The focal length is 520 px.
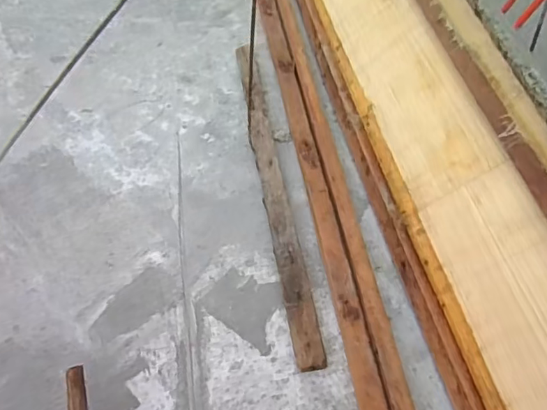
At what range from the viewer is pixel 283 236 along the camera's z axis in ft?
4.77

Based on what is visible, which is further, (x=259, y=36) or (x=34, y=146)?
(x=259, y=36)

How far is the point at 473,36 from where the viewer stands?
155.2 centimetres

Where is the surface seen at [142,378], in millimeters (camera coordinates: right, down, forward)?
(-325, 431, 1298)

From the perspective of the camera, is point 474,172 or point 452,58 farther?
point 452,58

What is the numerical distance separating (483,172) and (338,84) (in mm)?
617

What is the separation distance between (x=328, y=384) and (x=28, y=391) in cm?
73.7

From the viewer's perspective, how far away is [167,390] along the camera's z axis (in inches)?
50.13

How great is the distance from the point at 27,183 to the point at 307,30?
3.776ft

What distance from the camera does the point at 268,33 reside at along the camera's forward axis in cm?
203.5

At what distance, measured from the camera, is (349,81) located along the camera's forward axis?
182.2cm

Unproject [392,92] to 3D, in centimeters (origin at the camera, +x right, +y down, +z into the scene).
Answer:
(39.6, -37.5, 170.7)

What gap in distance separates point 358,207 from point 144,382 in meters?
0.78

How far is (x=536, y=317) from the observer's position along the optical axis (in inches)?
46.59

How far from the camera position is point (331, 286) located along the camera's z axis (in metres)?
1.38

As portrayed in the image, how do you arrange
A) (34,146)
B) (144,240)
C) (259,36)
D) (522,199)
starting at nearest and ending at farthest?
(522,199)
(144,240)
(34,146)
(259,36)

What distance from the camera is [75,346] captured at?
1.36 metres

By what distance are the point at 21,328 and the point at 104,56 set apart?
1084 millimetres

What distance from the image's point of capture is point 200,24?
210.8cm

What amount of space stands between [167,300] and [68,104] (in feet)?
2.86

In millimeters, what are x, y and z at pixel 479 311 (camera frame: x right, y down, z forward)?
(516, 266, 1276)

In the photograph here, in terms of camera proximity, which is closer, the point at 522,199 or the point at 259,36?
the point at 522,199

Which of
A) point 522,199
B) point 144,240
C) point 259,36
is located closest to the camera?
point 522,199
